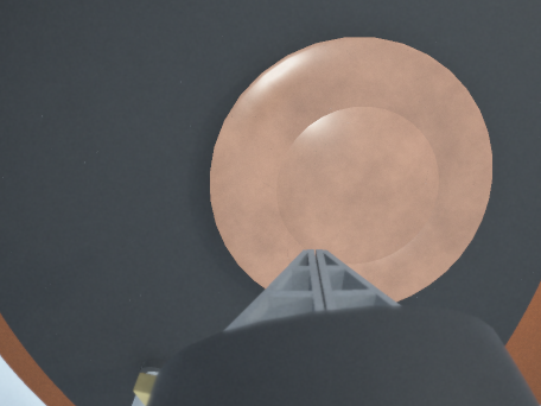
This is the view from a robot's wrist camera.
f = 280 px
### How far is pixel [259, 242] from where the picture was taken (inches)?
10.2 inches

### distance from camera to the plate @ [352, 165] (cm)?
23.2 centimetres

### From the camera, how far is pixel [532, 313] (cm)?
136.6 centimetres

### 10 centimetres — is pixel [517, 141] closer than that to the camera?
No

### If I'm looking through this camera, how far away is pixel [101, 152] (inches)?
9.7 inches

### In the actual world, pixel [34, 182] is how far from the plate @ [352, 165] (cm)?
36.6 centimetres

